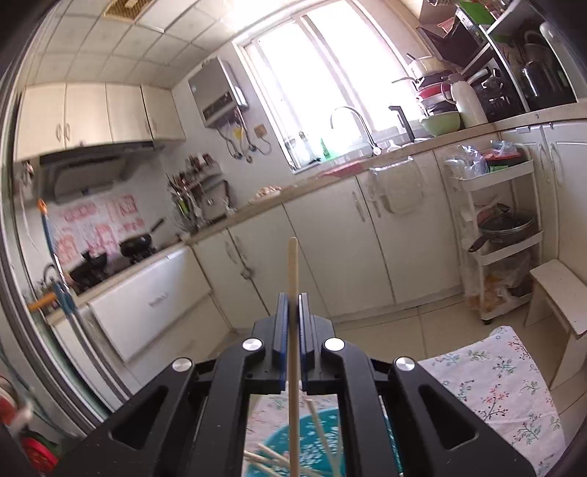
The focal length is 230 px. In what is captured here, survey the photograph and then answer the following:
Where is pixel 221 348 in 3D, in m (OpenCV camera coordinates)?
(-0.490, 0.687, 1.360)

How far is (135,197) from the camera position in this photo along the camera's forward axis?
1549 mm

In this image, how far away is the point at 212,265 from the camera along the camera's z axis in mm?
1327

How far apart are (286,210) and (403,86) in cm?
118.5

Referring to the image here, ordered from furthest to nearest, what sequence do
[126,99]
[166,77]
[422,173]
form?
[166,77] > [126,99] > [422,173]

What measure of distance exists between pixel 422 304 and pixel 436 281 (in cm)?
14.6

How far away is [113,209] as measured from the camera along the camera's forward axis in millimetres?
1339

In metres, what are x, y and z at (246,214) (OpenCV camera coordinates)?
(-0.244, -0.162, 1.142)

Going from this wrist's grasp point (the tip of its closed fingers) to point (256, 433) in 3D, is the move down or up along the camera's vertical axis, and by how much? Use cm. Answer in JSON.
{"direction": "down", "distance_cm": 28.4}

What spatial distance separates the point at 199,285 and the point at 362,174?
44.42 inches

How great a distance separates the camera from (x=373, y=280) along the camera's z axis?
1.03 meters

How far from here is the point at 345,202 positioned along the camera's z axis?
954mm

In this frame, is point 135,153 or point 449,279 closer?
point 449,279

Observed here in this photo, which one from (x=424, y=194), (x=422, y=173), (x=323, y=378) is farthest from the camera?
(x=422, y=173)

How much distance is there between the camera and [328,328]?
0.305ft

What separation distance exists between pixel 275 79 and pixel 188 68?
2.830ft

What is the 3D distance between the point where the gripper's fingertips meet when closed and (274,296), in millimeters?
1165

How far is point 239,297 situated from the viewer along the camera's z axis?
1.35 metres

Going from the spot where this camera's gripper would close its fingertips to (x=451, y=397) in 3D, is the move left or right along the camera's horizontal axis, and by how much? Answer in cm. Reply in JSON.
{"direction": "right", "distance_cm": 4.8}

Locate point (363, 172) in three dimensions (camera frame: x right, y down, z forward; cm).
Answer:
(29.3, -31.0, 88.0)

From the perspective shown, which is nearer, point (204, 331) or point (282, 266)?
point (282, 266)

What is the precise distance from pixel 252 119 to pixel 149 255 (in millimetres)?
1210

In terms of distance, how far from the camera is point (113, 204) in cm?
134.3

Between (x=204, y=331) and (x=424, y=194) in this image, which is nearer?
(x=424, y=194)

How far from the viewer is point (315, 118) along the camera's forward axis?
139.6 centimetres

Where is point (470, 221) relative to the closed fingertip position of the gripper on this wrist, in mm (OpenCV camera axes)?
(629, -126, 488)

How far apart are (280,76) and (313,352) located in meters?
1.84
